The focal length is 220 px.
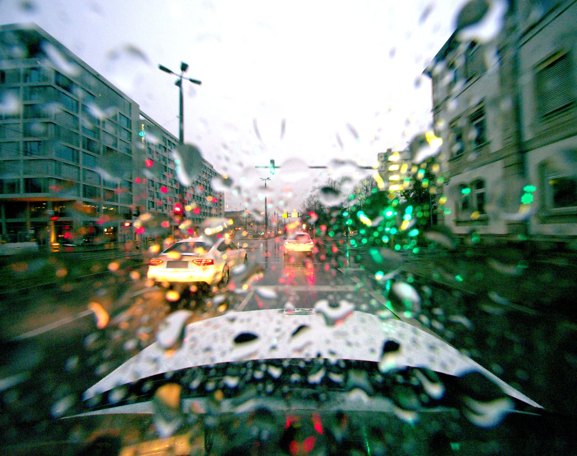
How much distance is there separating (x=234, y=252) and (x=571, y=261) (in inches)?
459

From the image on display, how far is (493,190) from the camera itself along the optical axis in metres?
10.4

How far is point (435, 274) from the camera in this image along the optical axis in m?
6.82

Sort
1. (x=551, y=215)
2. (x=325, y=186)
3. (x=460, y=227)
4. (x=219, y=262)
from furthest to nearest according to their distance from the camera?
(x=325, y=186)
(x=460, y=227)
(x=551, y=215)
(x=219, y=262)

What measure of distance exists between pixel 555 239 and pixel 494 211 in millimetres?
2620

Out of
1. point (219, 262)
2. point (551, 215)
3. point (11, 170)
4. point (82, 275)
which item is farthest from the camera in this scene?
point (11, 170)

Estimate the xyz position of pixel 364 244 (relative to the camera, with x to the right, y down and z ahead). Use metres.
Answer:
(4.26, 1.05, 12.78)

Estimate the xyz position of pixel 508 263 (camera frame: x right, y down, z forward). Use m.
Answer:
(8.12, 1.37, 8.13)

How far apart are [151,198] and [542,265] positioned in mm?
68747

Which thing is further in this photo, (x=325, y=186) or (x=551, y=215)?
(x=325, y=186)

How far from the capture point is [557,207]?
813 centimetres

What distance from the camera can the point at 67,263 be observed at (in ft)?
37.1

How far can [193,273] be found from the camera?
4.95 meters

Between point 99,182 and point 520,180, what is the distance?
202 feet

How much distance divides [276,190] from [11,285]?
60.1 metres

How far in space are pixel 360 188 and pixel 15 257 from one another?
24144 millimetres

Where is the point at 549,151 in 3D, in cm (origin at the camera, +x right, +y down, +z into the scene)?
(975, -281, 819)

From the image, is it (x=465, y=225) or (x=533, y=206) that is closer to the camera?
(x=533, y=206)

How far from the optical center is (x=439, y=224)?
46.7 feet

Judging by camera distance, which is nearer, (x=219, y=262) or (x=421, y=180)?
(x=219, y=262)

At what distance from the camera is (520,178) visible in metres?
9.16

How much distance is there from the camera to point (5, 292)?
526 cm

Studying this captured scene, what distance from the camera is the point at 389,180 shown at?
484 inches
